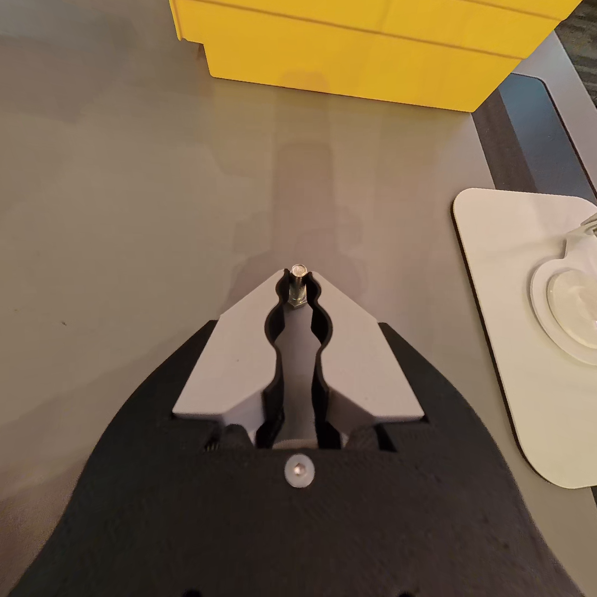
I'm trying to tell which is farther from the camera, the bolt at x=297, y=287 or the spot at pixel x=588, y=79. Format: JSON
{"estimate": "spot at pixel x=588, y=79"}
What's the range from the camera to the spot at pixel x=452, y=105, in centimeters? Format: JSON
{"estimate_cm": 25}
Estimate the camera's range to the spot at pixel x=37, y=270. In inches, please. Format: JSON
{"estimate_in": 6}
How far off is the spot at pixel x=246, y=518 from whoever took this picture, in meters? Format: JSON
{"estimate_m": 0.04}
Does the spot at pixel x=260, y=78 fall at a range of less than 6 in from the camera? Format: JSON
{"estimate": false}
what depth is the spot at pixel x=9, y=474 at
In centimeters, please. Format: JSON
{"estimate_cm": 12}
